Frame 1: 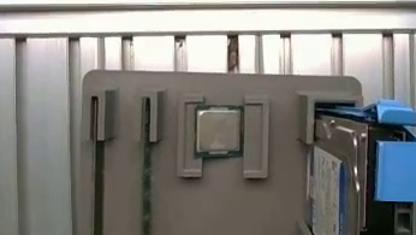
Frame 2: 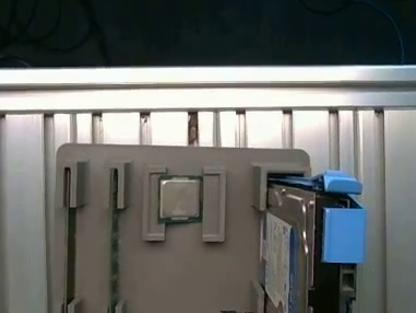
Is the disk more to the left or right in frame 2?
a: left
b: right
b
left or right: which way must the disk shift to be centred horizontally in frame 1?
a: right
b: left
b
